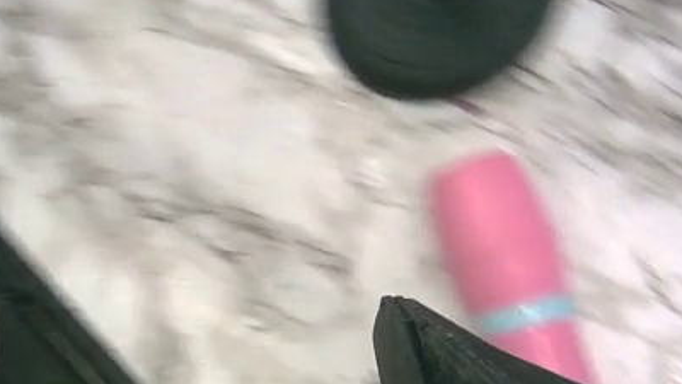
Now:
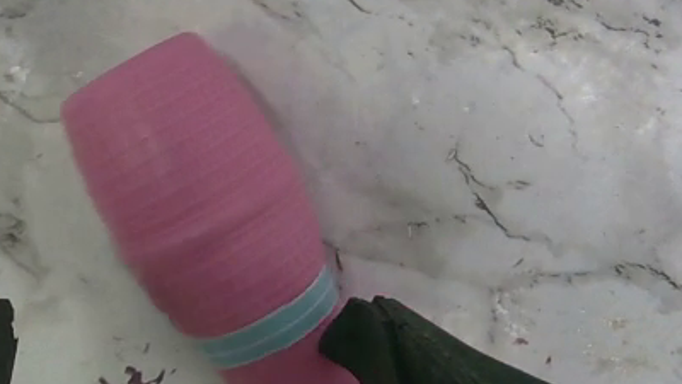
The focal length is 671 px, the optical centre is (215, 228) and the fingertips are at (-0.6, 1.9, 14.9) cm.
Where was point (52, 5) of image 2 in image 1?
[404, 143]
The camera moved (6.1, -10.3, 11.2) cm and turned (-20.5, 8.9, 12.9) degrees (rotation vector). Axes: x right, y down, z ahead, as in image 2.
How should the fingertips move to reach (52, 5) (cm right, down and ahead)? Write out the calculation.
Same point in image 1: (404, 143)
Lens distortion: small
With the camera's turn undone = (404, 143) rotated by (20.5, -8.9, -12.9) degrees = (257, -150)
Disparity in x = 257 - 52 = 205 px
Pixels from centre = 257 - 215 = 42 px
Depth = (focal length * move right - pixels from centre * move ahead) / disparity = (671 * 6.1 - 42 * 11.2) / 205 = (4093.1 - 470.4) / 205 = 3622.7 / 205 = 17.7 cm
Right of the camera = (x - centre x) * depth / focal length = (52 - 215) * 17.7 / 671 = -4.3 cm
Down from the camera = (y - centre y) * depth / focal length = (5 - 228) * 17.7 / 671 = -5.9 cm
From the fingertips = (right, down, depth) - fingertips = (-4.3, -5.9, 17.7) - (-0.6, 1.9, 14.9) = (-3.7, -7.8, 2.8) cm
Would closing now pinch that exact spot? no
